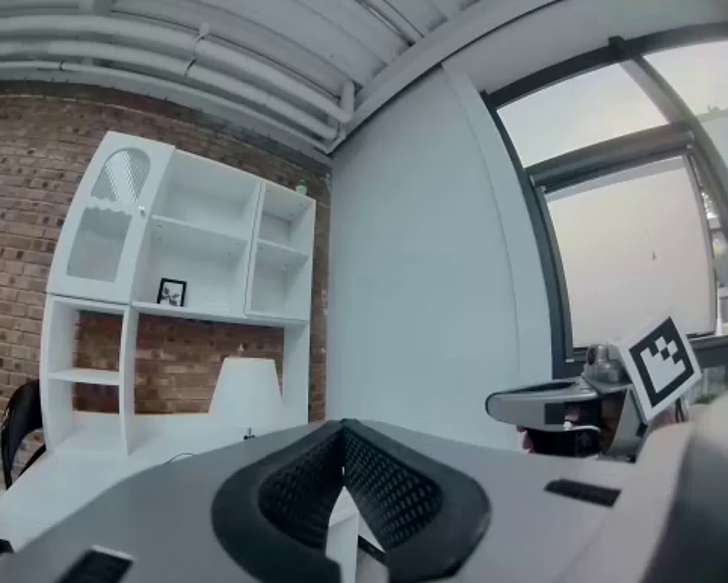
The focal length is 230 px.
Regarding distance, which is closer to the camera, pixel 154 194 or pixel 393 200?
pixel 154 194

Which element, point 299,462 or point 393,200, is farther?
point 393,200

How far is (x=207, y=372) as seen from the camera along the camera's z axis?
0.870 m

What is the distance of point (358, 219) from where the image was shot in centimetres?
136.4

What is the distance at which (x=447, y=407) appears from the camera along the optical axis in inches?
31.67

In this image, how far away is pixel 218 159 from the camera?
1068 mm

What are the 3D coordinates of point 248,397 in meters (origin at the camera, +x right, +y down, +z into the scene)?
(-0.298, 0.281, 0.513)

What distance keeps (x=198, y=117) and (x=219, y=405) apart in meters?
1.613

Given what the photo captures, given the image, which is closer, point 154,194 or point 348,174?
point 154,194

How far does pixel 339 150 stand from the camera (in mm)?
1679

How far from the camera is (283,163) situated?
139.4cm

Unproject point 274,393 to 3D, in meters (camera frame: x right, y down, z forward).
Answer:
(-0.251, 0.292, 0.578)

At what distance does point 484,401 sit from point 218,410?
846 mm

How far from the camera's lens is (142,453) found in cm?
43.1

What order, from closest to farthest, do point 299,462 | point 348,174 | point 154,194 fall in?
point 299,462
point 154,194
point 348,174

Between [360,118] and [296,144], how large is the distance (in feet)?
1.642

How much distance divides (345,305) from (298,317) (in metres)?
0.427

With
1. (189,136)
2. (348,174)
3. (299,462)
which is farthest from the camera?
(348,174)

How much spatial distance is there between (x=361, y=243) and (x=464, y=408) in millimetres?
977

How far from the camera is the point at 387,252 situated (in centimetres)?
116.0

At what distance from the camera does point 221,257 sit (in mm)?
954

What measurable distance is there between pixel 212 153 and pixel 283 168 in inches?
18.67

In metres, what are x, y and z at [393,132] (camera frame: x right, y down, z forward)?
(0.202, -0.985, 1.266)
